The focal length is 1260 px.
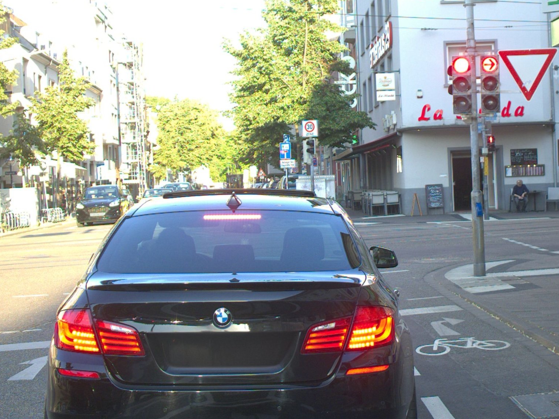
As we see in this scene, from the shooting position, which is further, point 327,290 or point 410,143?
point 410,143

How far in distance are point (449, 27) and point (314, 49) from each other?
6.69 m

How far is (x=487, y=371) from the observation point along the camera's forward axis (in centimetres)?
977

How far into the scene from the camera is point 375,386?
5548mm

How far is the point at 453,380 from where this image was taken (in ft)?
31.3

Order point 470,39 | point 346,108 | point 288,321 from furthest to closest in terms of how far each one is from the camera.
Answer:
point 346,108 → point 470,39 → point 288,321

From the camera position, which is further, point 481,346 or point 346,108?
point 346,108

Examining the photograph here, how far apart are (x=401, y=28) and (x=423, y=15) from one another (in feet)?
7.77

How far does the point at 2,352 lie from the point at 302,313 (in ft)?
22.8

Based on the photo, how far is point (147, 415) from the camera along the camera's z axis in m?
5.60

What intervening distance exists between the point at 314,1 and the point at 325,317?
45521mm

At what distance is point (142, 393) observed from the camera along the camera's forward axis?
5616 mm

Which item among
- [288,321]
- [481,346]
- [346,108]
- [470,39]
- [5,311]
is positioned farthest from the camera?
[346,108]

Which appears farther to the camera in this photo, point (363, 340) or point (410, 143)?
point (410, 143)

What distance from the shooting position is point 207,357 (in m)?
5.71

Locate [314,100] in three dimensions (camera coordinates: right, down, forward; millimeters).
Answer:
(1420, -4327, 50435)

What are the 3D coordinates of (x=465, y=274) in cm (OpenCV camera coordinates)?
(275, 96, 1858)

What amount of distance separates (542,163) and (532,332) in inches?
1411

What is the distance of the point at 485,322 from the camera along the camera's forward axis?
12728 mm

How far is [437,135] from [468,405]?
38670 mm

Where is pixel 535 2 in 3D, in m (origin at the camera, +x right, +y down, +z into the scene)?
(9.48, -7.63, 46.50)

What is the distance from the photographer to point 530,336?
11.5 meters

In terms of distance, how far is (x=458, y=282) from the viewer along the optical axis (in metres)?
17.5
